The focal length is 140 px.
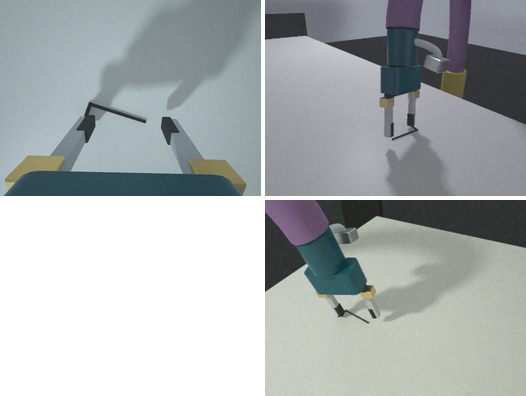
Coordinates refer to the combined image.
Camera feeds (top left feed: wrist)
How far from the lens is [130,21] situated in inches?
5.74

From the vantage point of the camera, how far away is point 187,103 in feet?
0.578

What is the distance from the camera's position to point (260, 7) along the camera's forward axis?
171mm

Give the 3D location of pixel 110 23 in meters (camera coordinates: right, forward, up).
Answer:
(-0.021, 0.142, 0.078)

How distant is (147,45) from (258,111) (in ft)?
0.629

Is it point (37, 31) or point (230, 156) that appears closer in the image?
point (37, 31)

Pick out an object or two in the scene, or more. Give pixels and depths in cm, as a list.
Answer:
- hex key [112,111]: 15.6 cm

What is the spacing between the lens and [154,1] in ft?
0.481

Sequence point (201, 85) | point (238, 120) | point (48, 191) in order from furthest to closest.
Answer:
point (238, 120) → point (201, 85) → point (48, 191)

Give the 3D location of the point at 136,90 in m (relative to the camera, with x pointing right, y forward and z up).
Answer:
(0.007, 0.160, 0.010)

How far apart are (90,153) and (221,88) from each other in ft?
0.618

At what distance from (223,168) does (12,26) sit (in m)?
0.203

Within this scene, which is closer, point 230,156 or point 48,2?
point 48,2

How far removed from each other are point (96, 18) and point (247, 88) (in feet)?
0.703

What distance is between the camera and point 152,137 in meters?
0.176

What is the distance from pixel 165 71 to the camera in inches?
6.42

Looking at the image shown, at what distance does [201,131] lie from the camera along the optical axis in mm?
188

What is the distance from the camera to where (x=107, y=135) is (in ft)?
0.538
